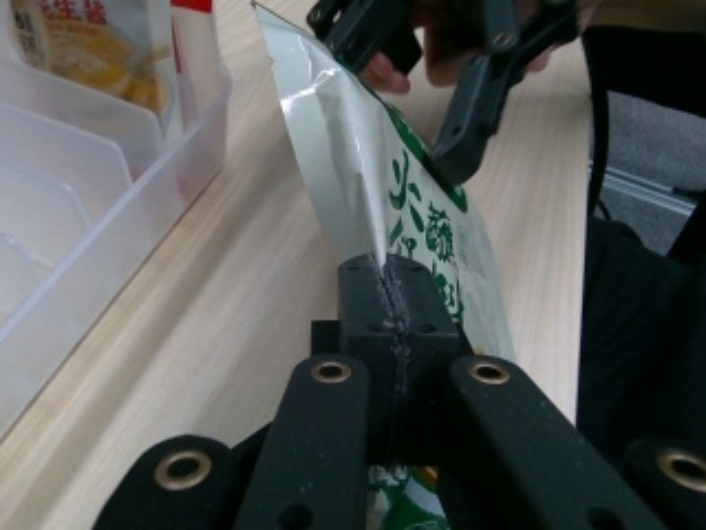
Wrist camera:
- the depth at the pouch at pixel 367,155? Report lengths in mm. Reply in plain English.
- The pouch at pixel 367,155 appears at a camera distance of 114 millimeters.
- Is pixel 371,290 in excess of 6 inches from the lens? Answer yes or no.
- no
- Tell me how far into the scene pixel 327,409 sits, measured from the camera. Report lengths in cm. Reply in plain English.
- Relative to the camera, pixel 327,409 sits at a depth of 6.4 centimeters.
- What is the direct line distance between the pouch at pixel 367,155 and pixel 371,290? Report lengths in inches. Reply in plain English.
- The actual distance between the pouch at pixel 367,155 and pixel 371,290 is close to 1.4 inches.
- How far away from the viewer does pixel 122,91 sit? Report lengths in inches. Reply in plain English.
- The camera is separated from pixel 122,91 by 7.8 inches.
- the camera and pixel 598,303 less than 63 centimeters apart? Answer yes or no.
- yes
